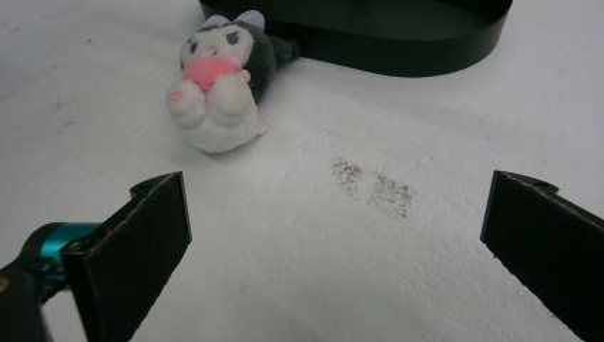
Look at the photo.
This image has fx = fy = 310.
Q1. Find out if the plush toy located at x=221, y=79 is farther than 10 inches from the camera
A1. no

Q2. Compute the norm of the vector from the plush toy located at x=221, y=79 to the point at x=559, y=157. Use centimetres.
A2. 19.4 centimetres

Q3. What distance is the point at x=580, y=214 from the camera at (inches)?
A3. 2.6 inches

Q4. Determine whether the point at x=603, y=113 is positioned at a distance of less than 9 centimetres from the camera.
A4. no

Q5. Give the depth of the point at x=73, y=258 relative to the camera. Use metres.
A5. 0.054 metres

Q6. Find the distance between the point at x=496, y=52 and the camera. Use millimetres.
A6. 243 millimetres

